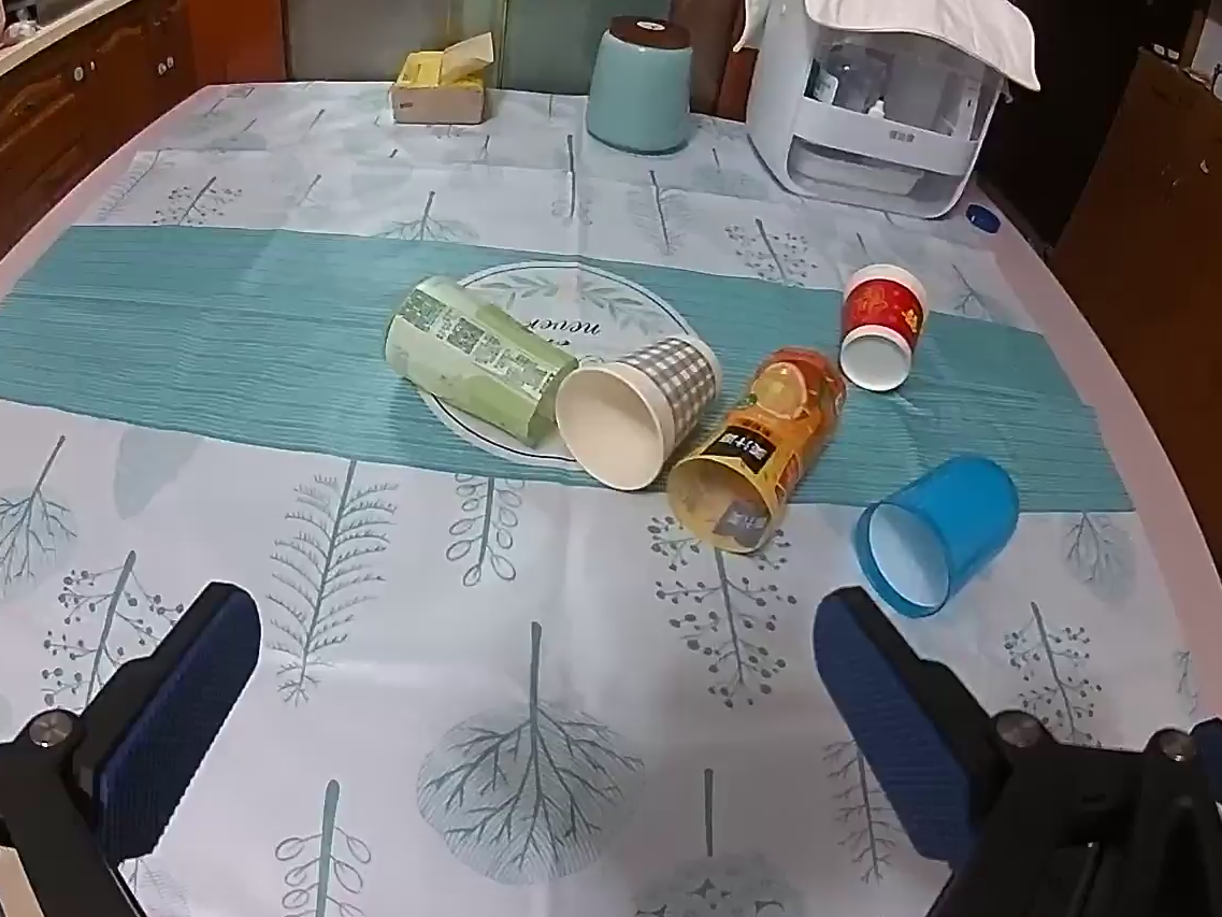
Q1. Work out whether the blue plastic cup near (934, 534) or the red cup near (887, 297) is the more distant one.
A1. red cup

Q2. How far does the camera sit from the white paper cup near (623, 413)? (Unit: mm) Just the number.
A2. 358

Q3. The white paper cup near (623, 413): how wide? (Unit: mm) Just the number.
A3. 66

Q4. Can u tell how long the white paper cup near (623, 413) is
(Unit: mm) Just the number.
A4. 97

